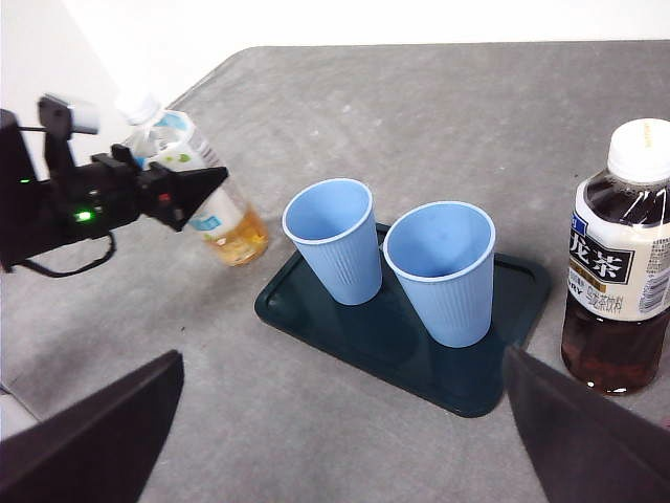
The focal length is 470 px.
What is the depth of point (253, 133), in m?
0.78
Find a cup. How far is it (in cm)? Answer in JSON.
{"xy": [438, 246], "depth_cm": 40.5}
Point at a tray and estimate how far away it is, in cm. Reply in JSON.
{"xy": [378, 335], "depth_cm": 43.8}
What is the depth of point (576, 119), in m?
0.57
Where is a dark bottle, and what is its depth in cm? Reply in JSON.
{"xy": [618, 313], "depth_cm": 27.9}
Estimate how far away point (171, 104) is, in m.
0.95
